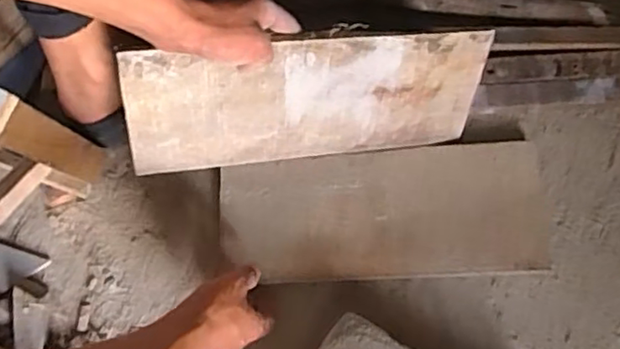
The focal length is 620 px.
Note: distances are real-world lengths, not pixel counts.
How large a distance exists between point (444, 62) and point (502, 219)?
0.616 feet

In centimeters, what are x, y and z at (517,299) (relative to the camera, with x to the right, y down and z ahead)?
(22.5, 13.5, 67.3)

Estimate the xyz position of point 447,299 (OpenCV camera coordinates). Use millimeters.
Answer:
(148, 134, 669)

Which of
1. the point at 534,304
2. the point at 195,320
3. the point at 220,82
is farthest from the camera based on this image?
the point at 534,304

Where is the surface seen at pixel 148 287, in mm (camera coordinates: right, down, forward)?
(-178, 124, 685)

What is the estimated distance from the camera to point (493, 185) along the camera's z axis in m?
0.689

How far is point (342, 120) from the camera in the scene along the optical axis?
64.1cm

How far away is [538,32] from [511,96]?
0.276ft

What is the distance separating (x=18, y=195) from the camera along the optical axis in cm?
63.3

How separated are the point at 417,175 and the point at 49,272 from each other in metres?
0.423

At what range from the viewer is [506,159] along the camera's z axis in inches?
27.35

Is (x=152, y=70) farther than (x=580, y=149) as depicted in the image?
No

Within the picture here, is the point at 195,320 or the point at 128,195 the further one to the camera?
the point at 128,195

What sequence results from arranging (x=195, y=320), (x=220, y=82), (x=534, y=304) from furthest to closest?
(x=534, y=304) > (x=220, y=82) > (x=195, y=320)

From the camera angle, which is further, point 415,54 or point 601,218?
point 601,218

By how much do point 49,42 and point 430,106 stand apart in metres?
0.382

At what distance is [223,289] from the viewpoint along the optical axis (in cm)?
55.5

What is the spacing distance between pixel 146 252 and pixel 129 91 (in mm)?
218

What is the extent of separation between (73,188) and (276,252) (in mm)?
233

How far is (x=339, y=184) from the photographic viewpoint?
69.3cm

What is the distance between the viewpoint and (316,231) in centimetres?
68.1

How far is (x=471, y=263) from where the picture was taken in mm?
666

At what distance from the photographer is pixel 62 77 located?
617 mm
